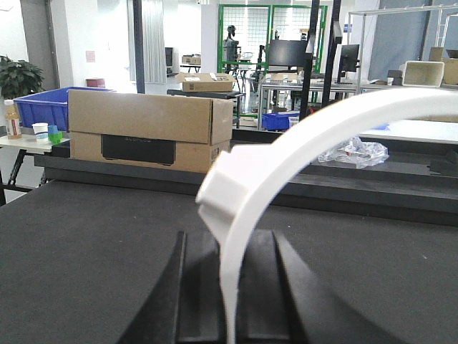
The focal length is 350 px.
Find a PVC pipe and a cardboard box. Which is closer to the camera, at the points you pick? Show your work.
PVC pipe: pixel (286, 153), depth ≈ 8.9 cm
Cardboard box: pixel (144, 125), depth ≈ 103.8 cm
Comparison: 8.9 < 103.8
Answer: PVC pipe
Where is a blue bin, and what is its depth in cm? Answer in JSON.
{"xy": [43, 104], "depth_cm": 170.4}
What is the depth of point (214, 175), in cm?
9.1
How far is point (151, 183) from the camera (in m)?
1.059
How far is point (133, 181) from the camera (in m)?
1.073
